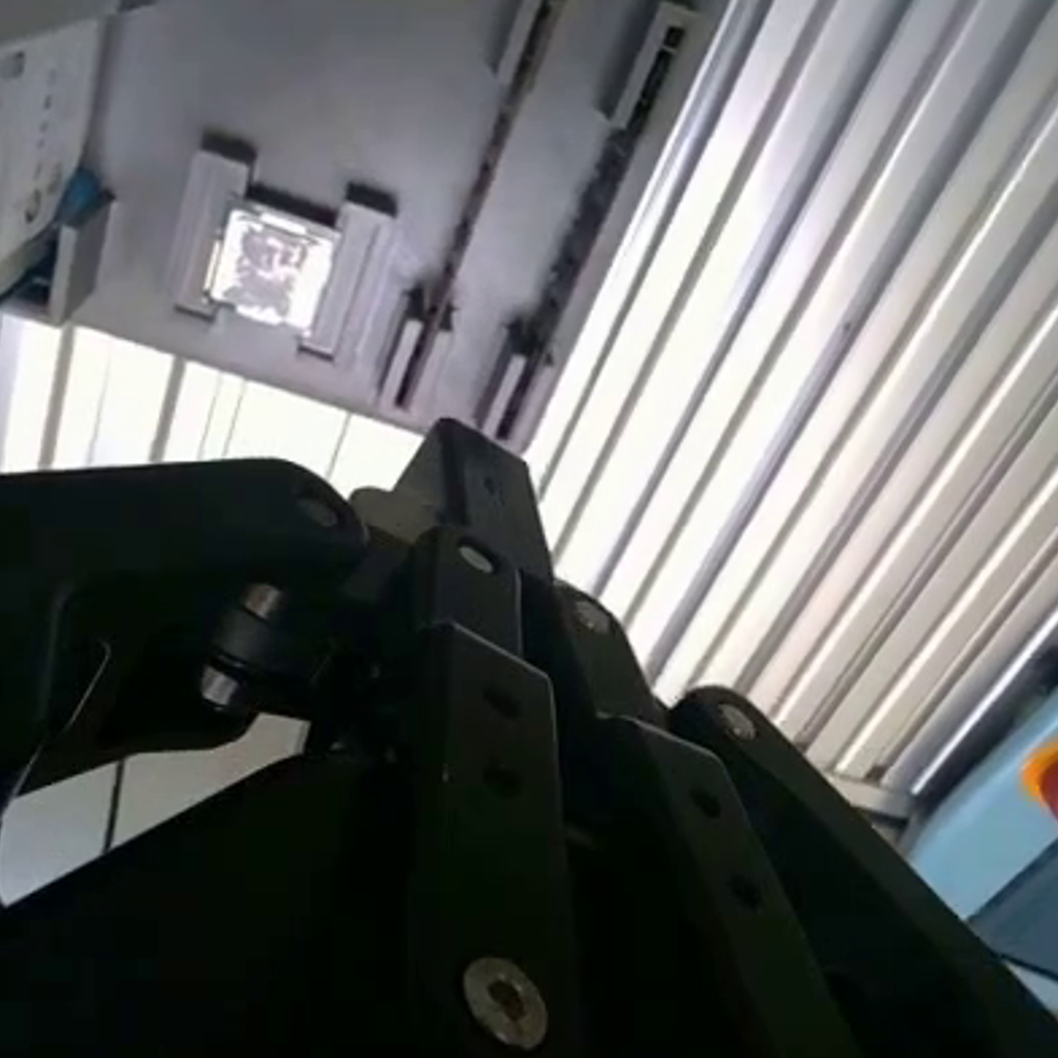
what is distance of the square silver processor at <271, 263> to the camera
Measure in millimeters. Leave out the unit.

338

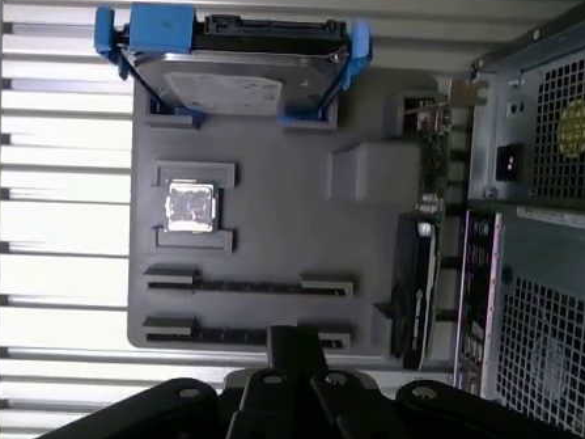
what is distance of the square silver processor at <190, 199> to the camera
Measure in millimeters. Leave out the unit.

355

